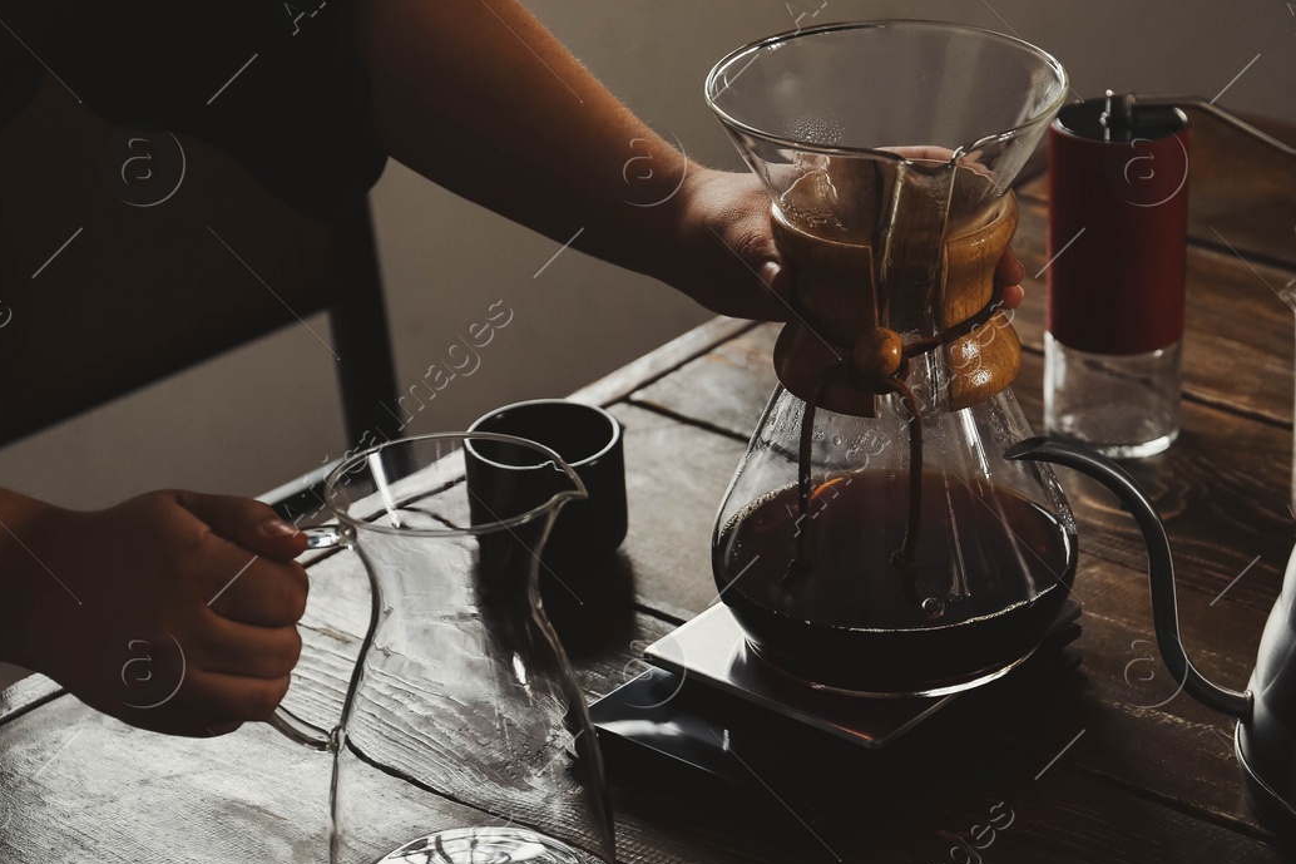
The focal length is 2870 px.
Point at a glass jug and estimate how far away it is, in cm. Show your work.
Pixel: (894, 359)
Opposite edges: (888, 21), (900, 690)
Apparent span = sqrt((900 - 888)**2 + (690 - 21)**2) = 669 px
Actual span ~ 26.1 cm
Depth = focal length * actual span / apparent span = 2870 * 26.1 / 669 = 112.0 cm
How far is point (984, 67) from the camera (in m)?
1.184
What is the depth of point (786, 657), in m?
1.140
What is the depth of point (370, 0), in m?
1.359
